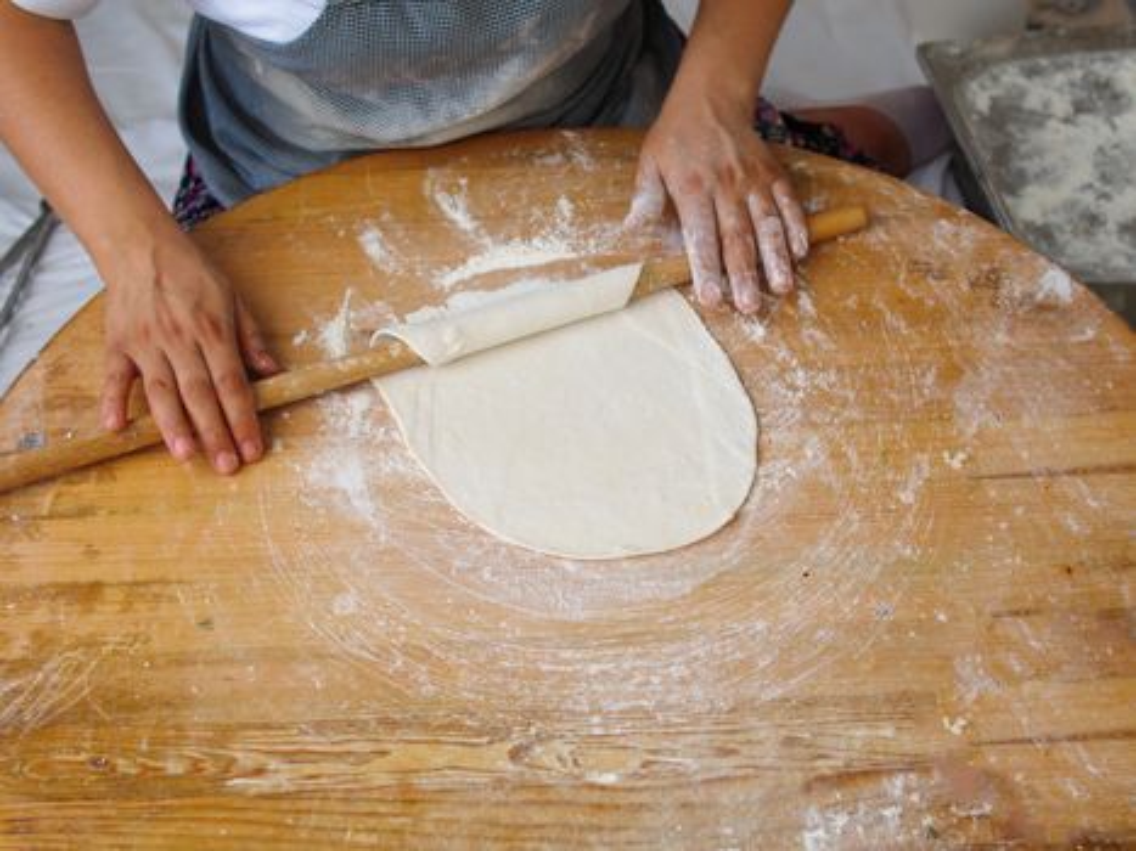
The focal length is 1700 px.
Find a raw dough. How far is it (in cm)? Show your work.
Pixel: (582, 421)
Endpoints: (378, 382), (752, 451)
Size in the image = sqrt((752 - 378)**2 + (451 - 382)**2) = 380 px
Physical size ~ 29.0 cm
Distance = focal length * physical size / size in the image = 1700 * 29.0 / 380 = 129.7 cm
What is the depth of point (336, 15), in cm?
128.0
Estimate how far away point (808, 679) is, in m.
1.175
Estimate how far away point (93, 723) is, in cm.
116.0
